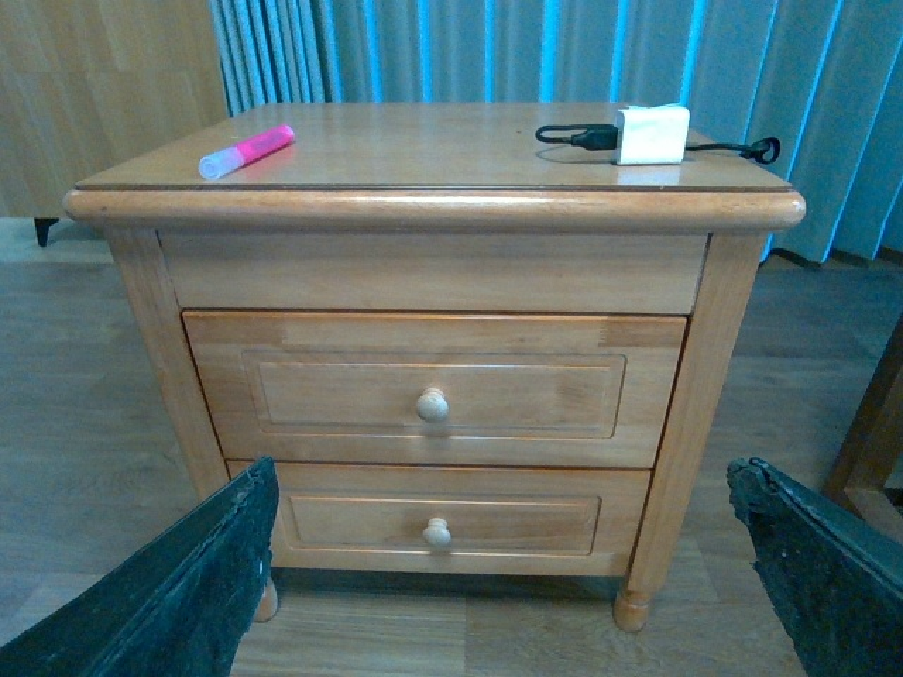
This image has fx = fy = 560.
### Check whether the drawer at (353, 392) sits less than 200 mm away from the jaw tips. (Y/N)
N

### Check whether the white charger at (651, 134) sits less than 600 mm away from the jaw tips. (Y/N)
Y

